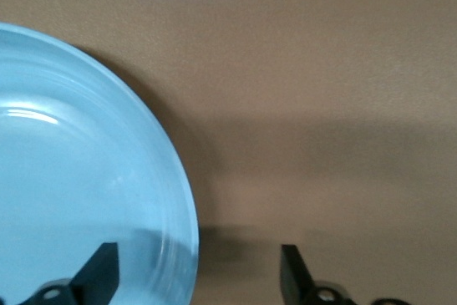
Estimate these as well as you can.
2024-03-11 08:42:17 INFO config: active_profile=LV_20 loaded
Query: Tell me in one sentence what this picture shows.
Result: A round, shiny light blue plate sits on a plain brown surface, with two black gripper fingers at the bottom edge.
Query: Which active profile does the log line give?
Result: LV_20
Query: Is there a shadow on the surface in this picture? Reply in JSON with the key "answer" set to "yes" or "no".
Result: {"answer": "yes"}
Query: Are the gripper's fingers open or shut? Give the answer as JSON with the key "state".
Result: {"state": "open"}
Query: To get my fingers lined up with the blue plate at (46,188), which way and how far do I move sideways in centimeters?
Result: Left by 7.8 cm
